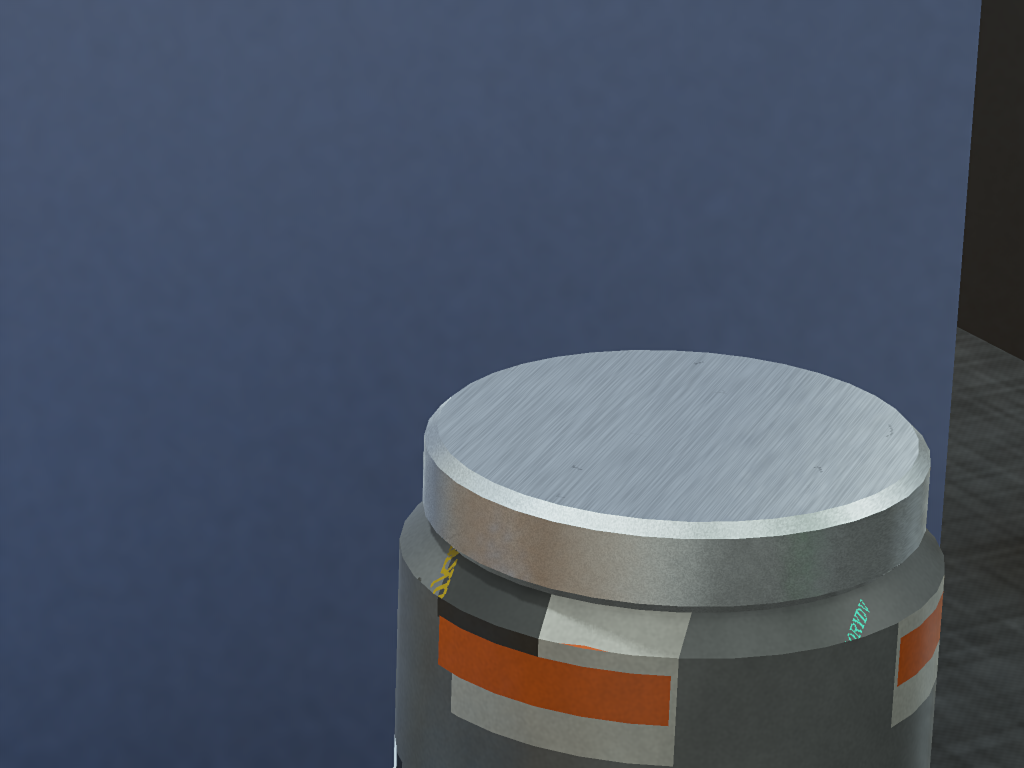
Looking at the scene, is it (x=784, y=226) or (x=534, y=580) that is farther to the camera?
(x=784, y=226)

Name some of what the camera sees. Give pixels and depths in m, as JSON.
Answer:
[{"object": "jar", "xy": [668, 572], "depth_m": 0.595}]

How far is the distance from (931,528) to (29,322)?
19.5cm

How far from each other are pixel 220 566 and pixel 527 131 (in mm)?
104

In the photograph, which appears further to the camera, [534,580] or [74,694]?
[74,694]

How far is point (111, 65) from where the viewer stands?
0.73 meters

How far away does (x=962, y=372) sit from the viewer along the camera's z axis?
1105mm

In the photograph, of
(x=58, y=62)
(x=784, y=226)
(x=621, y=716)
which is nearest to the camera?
(x=621, y=716)

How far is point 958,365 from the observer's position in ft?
3.64

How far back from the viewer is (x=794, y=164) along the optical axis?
779 millimetres

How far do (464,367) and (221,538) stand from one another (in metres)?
0.06

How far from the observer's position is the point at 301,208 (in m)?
0.75

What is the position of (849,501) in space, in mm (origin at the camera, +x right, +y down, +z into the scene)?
(52, 18, 604)

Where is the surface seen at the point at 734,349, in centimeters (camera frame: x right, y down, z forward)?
(4.4, -0.7, 78.9)

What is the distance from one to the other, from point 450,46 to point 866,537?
0.18 m

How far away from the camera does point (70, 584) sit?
0.77 m

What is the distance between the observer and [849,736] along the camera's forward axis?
61.0 centimetres

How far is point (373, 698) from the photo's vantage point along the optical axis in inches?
31.26
